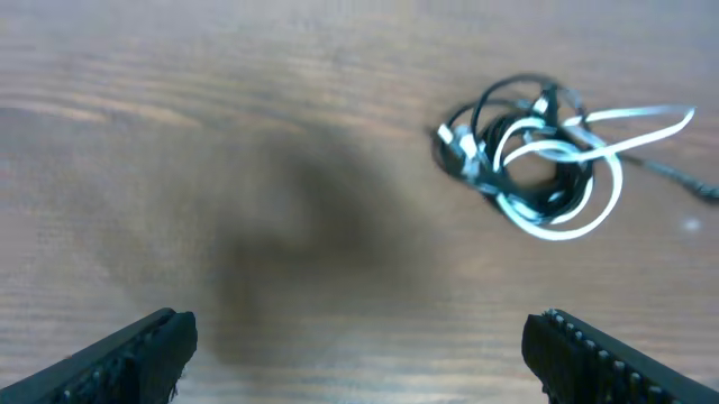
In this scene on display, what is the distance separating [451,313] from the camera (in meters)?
0.235

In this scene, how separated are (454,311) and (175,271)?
0.572 ft

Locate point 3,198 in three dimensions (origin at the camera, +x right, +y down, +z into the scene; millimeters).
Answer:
(-214, -3, 215)

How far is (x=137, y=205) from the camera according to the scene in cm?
22.7

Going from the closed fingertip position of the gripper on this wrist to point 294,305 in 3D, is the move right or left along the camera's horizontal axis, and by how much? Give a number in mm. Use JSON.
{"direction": "left", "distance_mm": 40}

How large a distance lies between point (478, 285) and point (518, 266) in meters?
0.035

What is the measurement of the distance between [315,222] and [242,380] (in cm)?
10.2

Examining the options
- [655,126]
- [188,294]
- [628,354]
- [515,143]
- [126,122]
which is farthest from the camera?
[655,126]

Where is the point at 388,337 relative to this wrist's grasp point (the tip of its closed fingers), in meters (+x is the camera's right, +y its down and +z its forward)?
(0.017, 0.049, 0.128)

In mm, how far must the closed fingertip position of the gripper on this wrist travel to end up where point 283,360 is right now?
134

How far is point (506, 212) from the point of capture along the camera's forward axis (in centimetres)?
25.9

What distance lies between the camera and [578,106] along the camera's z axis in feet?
1.072

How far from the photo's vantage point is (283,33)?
300 mm

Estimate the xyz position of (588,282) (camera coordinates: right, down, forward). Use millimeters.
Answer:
(163, 58, 261)

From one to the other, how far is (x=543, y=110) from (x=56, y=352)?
373 mm

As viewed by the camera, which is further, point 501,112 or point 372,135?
point 501,112

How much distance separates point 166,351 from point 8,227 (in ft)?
0.663

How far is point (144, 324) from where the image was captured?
0.081 m

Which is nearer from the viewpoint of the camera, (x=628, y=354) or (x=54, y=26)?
(x=628, y=354)

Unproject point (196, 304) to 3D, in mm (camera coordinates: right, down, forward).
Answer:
(-97, 60, 211)

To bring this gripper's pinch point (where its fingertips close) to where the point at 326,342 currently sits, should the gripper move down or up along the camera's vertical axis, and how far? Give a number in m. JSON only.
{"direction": "down", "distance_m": 0.050}

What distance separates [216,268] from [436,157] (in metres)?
0.173

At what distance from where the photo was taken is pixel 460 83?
31.3cm

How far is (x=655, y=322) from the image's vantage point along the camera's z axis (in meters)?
0.257

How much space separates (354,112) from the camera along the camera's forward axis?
0.282 meters

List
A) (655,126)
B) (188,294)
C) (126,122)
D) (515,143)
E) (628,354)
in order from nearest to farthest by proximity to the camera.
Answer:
(628,354) < (188,294) < (126,122) < (515,143) < (655,126)

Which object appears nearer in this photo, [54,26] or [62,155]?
[62,155]
